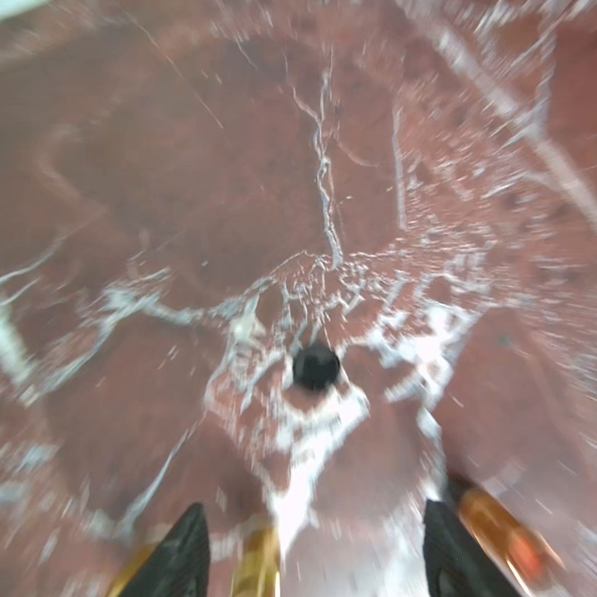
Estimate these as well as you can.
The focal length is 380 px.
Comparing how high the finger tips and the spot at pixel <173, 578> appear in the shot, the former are higher.
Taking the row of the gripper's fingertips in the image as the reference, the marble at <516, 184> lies above it.
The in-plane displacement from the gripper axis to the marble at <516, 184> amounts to 4.5in to the right and 1.9in up.
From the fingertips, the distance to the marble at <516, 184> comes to 8.0in.
